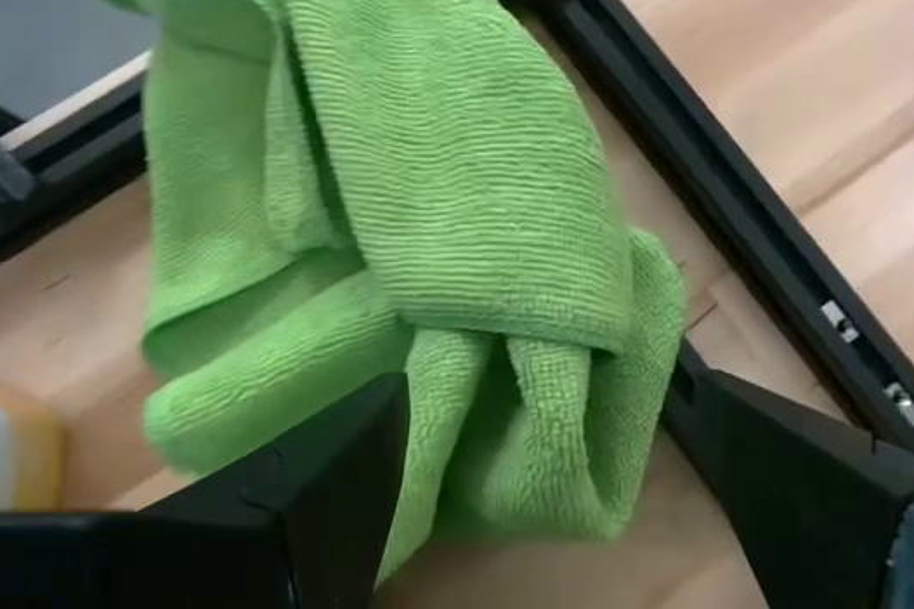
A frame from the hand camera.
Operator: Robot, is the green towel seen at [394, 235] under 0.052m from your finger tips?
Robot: No
